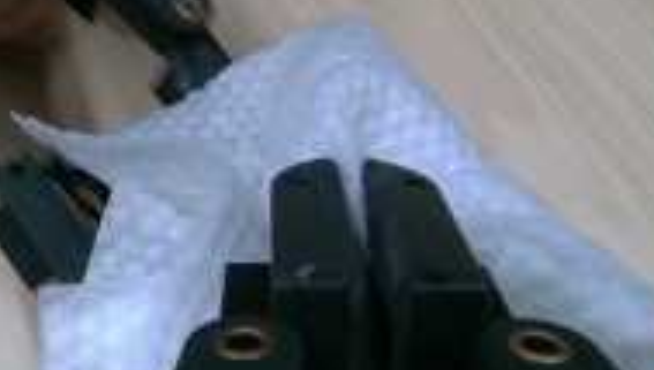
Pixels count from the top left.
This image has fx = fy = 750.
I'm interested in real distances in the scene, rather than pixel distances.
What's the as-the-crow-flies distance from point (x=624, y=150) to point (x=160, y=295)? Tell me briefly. Point (x=624, y=150) and point (x=160, y=295) are 15.6cm apart.
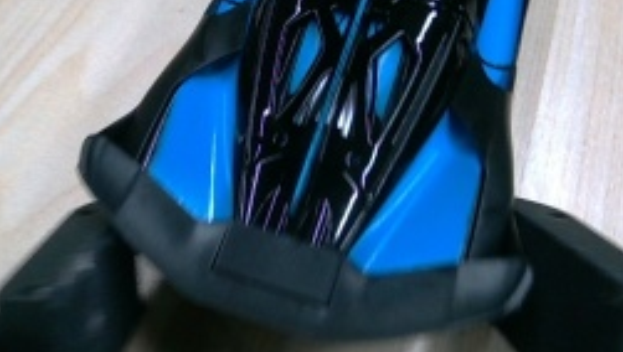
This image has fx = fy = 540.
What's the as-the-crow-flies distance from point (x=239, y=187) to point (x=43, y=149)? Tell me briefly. Point (x=239, y=187) and point (x=43, y=149) are 6.7cm apart.
